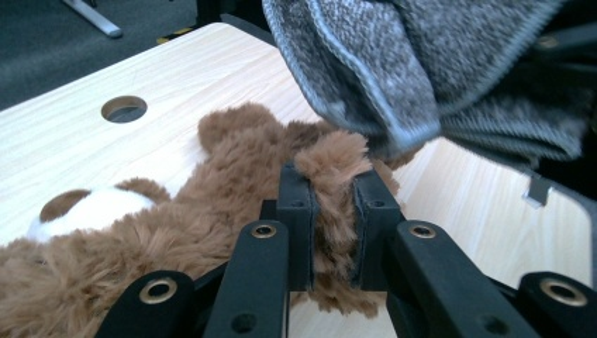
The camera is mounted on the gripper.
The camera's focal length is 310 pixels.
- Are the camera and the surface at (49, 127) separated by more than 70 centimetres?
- No
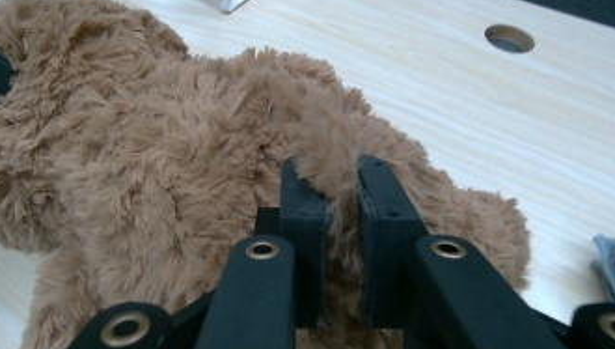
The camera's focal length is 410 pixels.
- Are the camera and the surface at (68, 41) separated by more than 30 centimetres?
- No
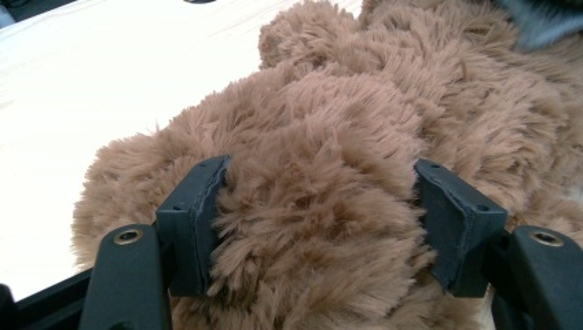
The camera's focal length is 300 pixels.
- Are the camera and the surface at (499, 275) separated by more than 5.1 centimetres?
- Yes
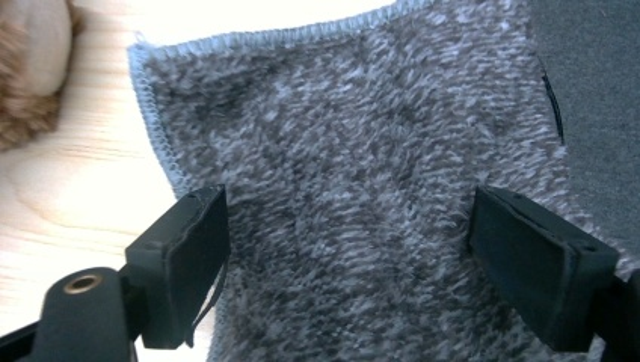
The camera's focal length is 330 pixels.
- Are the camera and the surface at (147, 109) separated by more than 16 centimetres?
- No
